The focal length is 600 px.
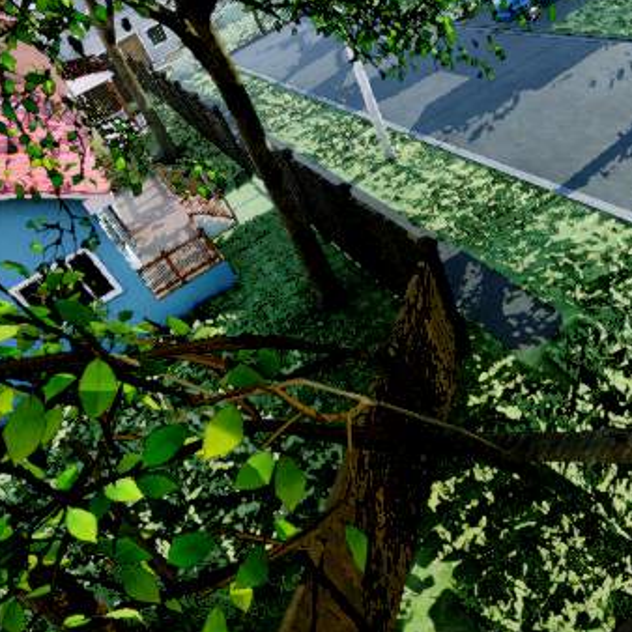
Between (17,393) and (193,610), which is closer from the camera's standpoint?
(17,393)

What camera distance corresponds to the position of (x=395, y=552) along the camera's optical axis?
7788mm

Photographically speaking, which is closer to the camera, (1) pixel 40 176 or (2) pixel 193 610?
(2) pixel 193 610

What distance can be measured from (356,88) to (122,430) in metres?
17.8

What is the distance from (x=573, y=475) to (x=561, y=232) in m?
6.17

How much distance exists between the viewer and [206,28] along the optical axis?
34.8 ft

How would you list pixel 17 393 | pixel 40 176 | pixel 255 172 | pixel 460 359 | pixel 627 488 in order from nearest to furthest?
1. pixel 17 393
2. pixel 627 488
3. pixel 460 359
4. pixel 40 176
5. pixel 255 172

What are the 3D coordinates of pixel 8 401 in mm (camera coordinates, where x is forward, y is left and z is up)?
(2230, 1073, -308)

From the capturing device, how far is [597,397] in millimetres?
9020

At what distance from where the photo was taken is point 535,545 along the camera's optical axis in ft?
25.4

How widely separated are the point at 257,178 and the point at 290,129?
3865 millimetres

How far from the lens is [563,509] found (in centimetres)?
796

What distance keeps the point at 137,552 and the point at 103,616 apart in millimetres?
201

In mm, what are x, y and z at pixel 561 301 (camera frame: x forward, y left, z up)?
(11029, -4733, 258)

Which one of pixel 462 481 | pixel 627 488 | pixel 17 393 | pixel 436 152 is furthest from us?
pixel 436 152

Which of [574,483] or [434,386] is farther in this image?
[434,386]

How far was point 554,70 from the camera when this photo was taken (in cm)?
1911

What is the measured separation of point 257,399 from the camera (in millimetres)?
12224

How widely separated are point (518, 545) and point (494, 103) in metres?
15.3

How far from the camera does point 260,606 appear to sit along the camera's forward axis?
892 centimetres

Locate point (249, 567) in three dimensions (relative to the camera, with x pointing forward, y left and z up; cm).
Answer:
(139, 15, -59)

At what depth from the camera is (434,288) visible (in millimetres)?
9737

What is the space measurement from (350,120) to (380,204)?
7407mm
